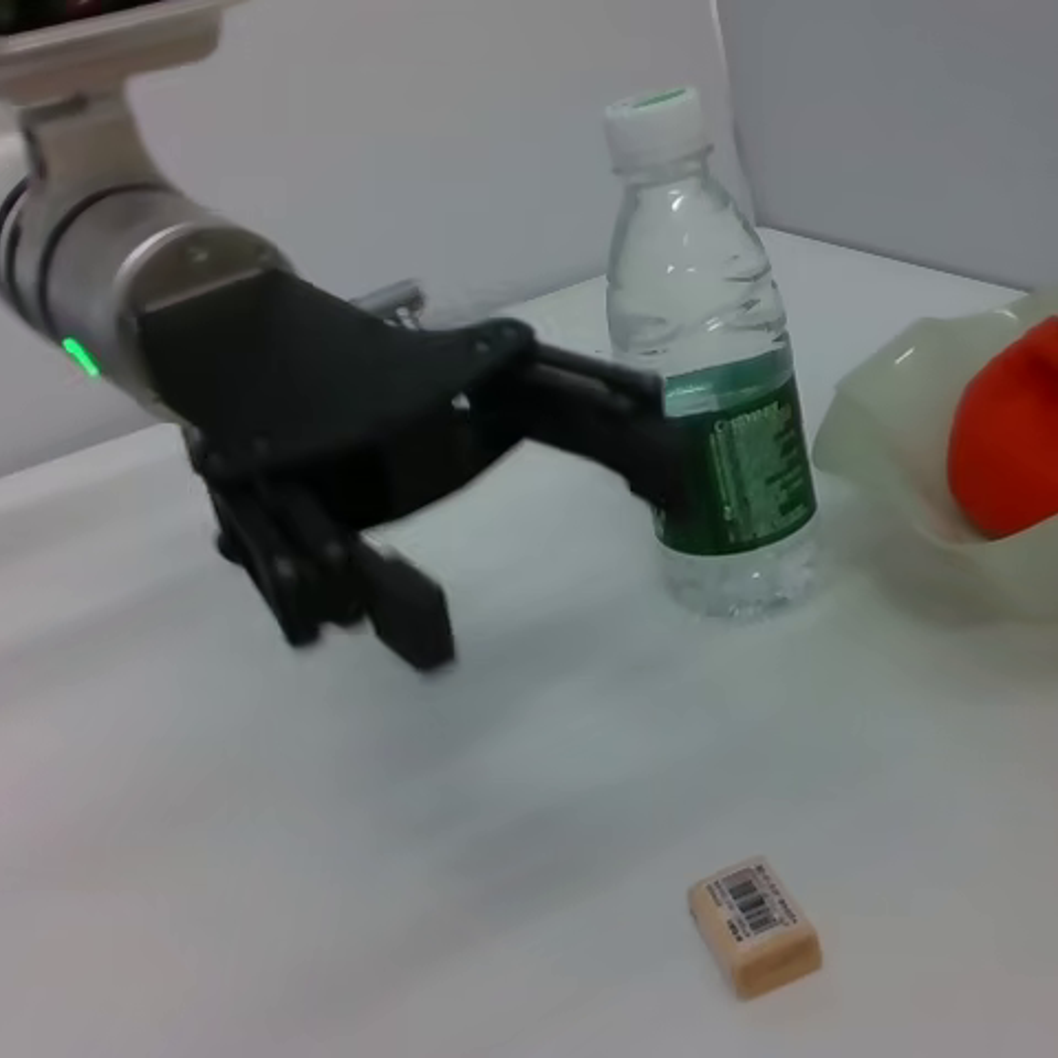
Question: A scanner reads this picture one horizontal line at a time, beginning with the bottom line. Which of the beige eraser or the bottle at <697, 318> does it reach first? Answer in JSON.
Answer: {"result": "the beige eraser"}

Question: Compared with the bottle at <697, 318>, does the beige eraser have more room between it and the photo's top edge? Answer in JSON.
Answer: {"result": "yes"}

